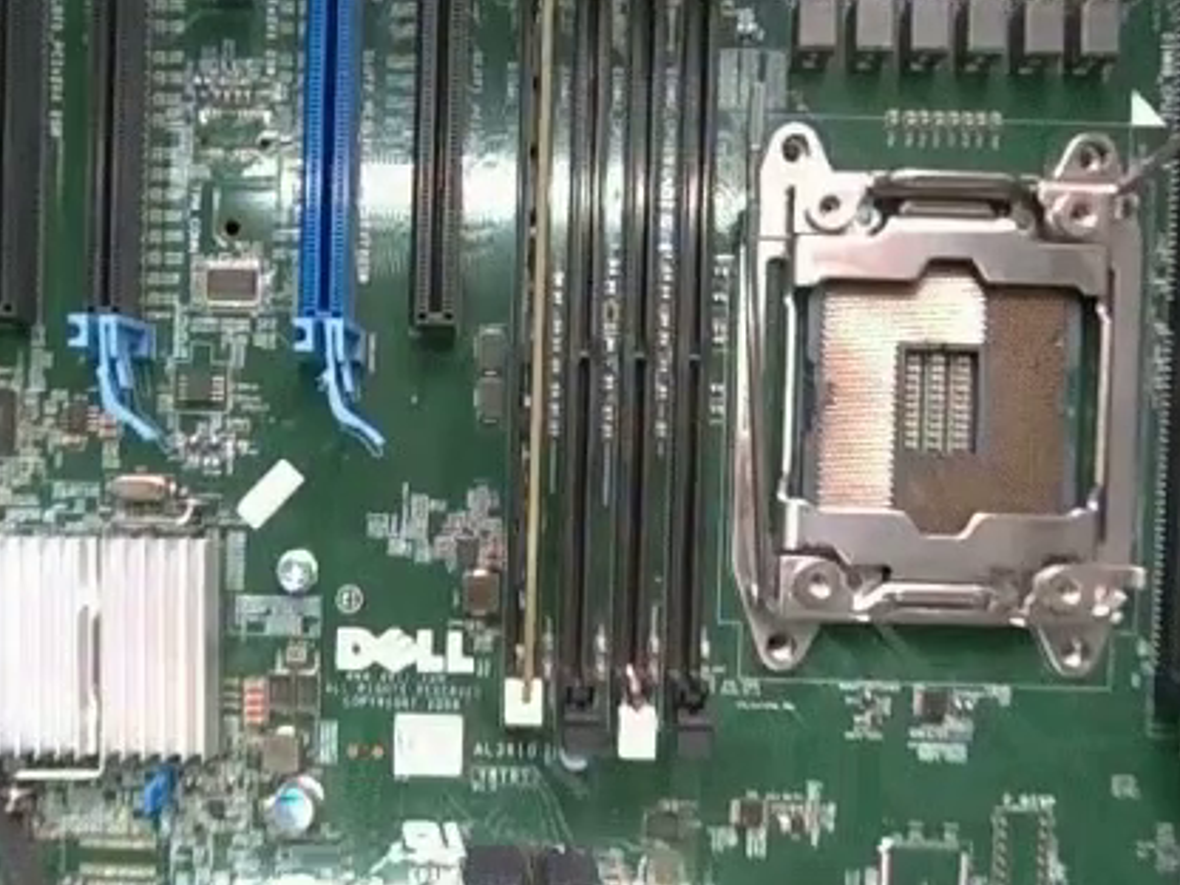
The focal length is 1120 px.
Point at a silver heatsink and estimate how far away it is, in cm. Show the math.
Position in the image: (97, 628)
Edge pixels: (96, 537), (96, 767)
Span in pixels = 767 − 537 = 230 px
Real span ≈ 4.5 cm
Distance from the camera = focal length × real span / span in pixels = 1120 × 4.5 / 230 = 21.9 cm
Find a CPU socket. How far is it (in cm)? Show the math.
Position in the image: (937, 373)
Edge pixels: (934, 622), (943, 171)
Span in pixels = √((943 − 934)² + (622 − 171)²) = 451 px
Real span ≈ 8.4 cm
Distance from the camera = focal length × real span / span in pixels = 1120 × 8.4 / 451 = 20.9 cm
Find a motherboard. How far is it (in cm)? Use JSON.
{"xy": [571, 384], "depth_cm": 21.1}
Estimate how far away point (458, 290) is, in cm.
21.1
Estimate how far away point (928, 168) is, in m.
0.211
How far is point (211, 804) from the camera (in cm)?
21.7
